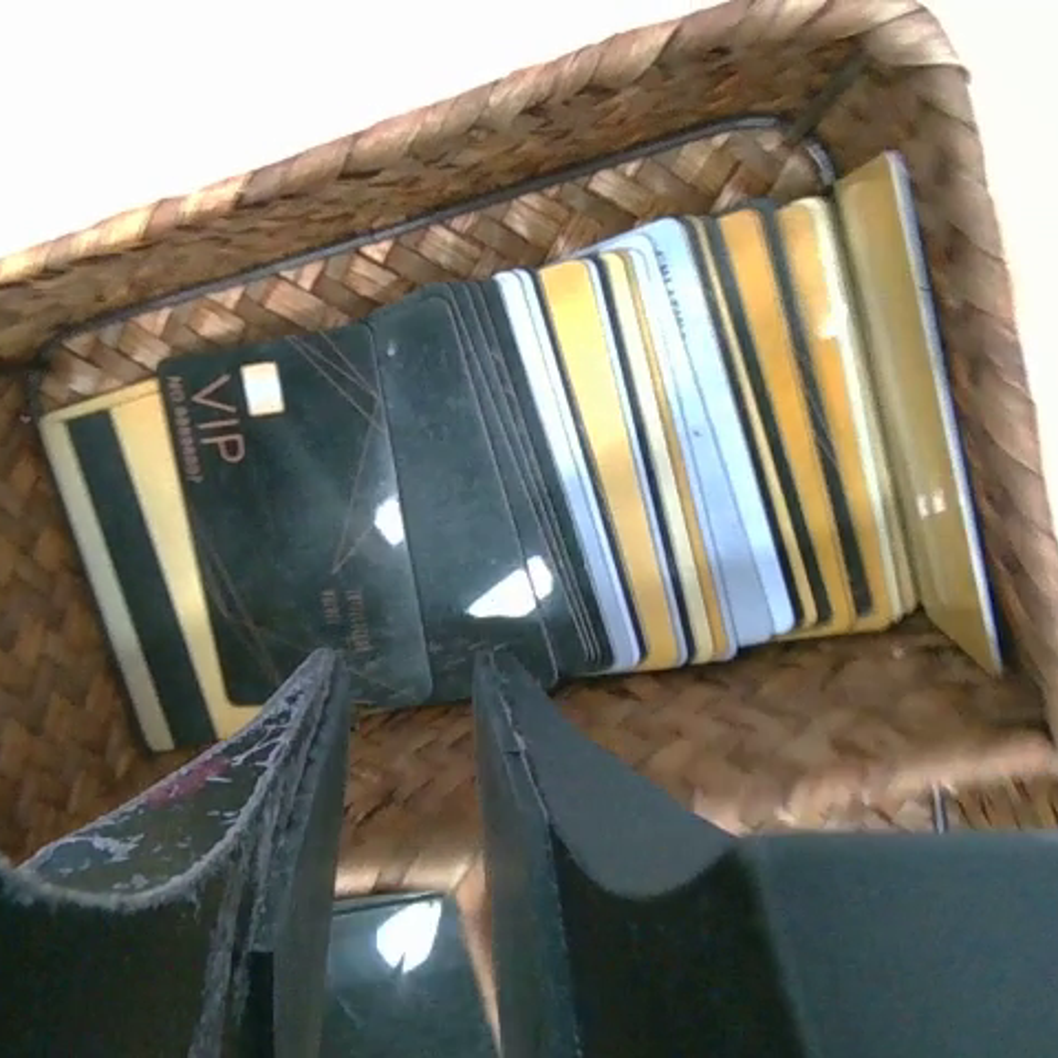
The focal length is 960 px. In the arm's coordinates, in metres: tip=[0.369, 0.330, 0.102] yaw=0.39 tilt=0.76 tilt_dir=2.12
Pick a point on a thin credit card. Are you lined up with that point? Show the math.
Thin credit card: at (474, 574)
Spot straight below the gripper: (459, 595)
Error right in the image ≈ 0.003 m
Error up in the image ≈ 0.005 m
Image right, in the arm's axes = (cos(yaw), sin(yaw)) = (cos(0.39), sin(0.39)) = (0.925, 0.380)
Image up, in the arm's axes = (-sin(yaw), cos(yaw)) = (-0.380, 0.925)
Move = error right × image right + error up × image up = 0.003 × (0.925, 0.380) + 0.005 × (-0.380, 0.925) = (0.001, 0.006) m
Goal = tip + move = (0.369, 0.330) + (0.001, 0.006) = (0.370, 0.336) m
Distance to move = √(0.001² + 0.006²) = 0.006 m
Lined up (within 0.02 m)? 0.006 < 0.02, so yes
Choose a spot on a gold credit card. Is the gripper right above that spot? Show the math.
Gold credit card: at (571, 296)
Spot straight below the gripper: (459, 595)
Error right in the image ≈ 0.023 m
Error up in the image ≈ 0.063 m
Image right, in the arm's axes = (cos(yaw), sin(yaw)) = (cos(0.39), sin(0.39)) = (0.925, 0.380)
Image up, in the arm's axes = (-sin(yaw), cos(yaw)) = (-0.380, 0.925)
Move = error right × image right + error up × image up = 0.023 × (0.925, 0.380) + 0.063 × (-0.380, 0.925) = (-0.003, 0.067) m
Goal = tip + move = (0.369, 0.330) + (-0.003, 0.067) = (0.366, 0.397) m
Distance to move = √((-0.003)² + 0.067²) = 0.067 m
Lined up (within 0.02 m)? 0.067 ≥ 0.02, so no
